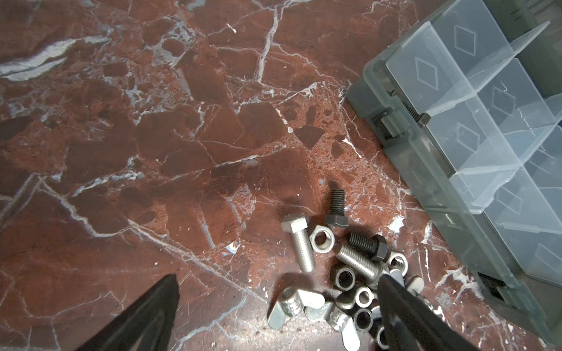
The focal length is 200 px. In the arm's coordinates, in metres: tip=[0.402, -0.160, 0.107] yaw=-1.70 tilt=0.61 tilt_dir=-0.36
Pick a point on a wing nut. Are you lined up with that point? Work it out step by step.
Wing nut: pixel (291, 303)
Spot straight below the gripper: (261, 245)
Error right in the image ≈ 0.026 m
Error up in the image ≈ -0.045 m
Image right, in the arm's axes = (cos(yaw), sin(yaw)) = (cos(-1.70), sin(-1.70)) = (-0.129, -0.992)
Image up, in the arm's axes = (-sin(yaw), cos(yaw)) = (0.992, -0.129)
Move = error right · image right + error up · image up = 0.026 · (-0.129, -0.992) + (-0.045) · (0.992, -0.129) = (-0.048, -0.020) m
Target = tip + move = (0.402, -0.160) + (-0.048, -0.020) = (0.354, -0.180) m
Length of the move = √((-0.048)² + (-0.020)²) = 0.052 m
Lined up (within 0.02 m)? 0.052 ≥ 0.02, so no
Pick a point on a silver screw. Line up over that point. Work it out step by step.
Silver screw: pixel (300, 246)
Spot straight below the gripper: (261, 245)
Error right in the image ≈ 0.034 m
Error up in the image ≈ 0.000 m
Image right, in the arm's axes = (cos(yaw), sin(yaw)) = (cos(-1.70), sin(-1.70)) = (-0.129, -0.992)
Image up, in the arm's axes = (-sin(yaw), cos(yaw)) = (0.992, -0.129)
Move = error right · image right + error up · image up = 0.034 · (-0.129, -0.992) + 0.000 · (0.992, -0.129) = (-0.004, -0.034) m
Target = tip + move = (0.402, -0.160) + (-0.004, -0.034) = (0.398, -0.194) m
Length of the move = √((-0.004)² + (-0.034)²) = 0.034 m
Lined up before moving (within 0.02 m)? 0.034 ≥ 0.02, so no
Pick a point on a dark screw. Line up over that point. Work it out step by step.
Dark screw: pixel (337, 209)
Spot straight below the gripper: (261, 245)
Error right in the image ≈ 0.071 m
Error up in the image ≈ 0.031 m
Image right, in the arm's axes = (cos(yaw), sin(yaw)) = (cos(-1.70), sin(-1.70)) = (-0.129, -0.992)
Image up, in the arm's axes = (-sin(yaw), cos(yaw)) = (0.992, -0.129)
Move = error right · image right + error up · image up = 0.071 · (-0.129, -0.992) + 0.031 · (0.992, -0.129) = (0.022, -0.074) m
Target = tip + move = (0.402, -0.160) + (0.022, -0.074) = (0.424, -0.234) m
Length of the move = √(0.022² + (-0.074)²) = 0.077 m
Lined up before moving (within 0.02 m)? 0.077 ≥ 0.02, so no
